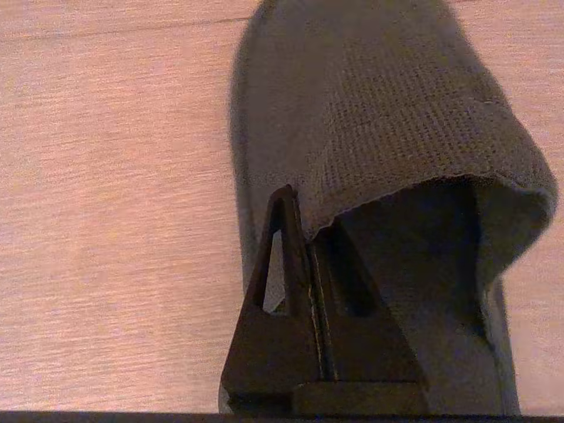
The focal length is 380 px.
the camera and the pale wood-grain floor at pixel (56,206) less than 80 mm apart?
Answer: No.
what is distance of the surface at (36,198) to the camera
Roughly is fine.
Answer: 189 mm.
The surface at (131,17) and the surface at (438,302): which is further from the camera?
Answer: The surface at (131,17).
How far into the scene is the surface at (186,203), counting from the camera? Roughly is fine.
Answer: 191 mm.
